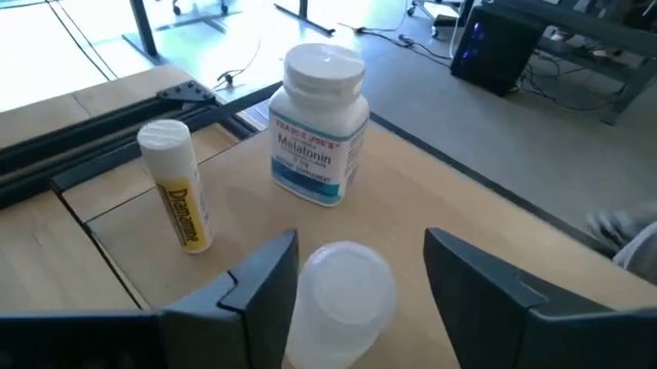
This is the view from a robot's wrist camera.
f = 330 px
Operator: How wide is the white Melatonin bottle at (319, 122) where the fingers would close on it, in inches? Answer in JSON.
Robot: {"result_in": 2.0}
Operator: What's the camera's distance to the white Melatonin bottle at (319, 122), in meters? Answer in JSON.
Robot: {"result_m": 0.163}
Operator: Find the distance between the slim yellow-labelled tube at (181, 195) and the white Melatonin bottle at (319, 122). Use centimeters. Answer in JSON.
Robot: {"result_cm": 7.1}
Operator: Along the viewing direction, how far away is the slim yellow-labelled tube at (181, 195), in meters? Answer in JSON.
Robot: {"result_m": 0.142}
